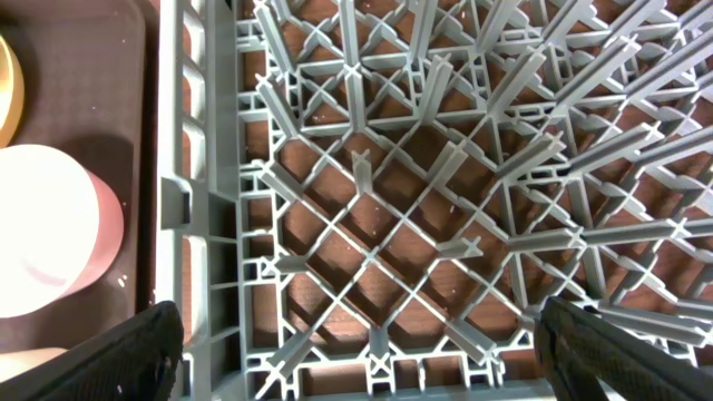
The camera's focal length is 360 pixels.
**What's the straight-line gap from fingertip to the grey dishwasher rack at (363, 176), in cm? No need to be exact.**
14 cm in a straight line.

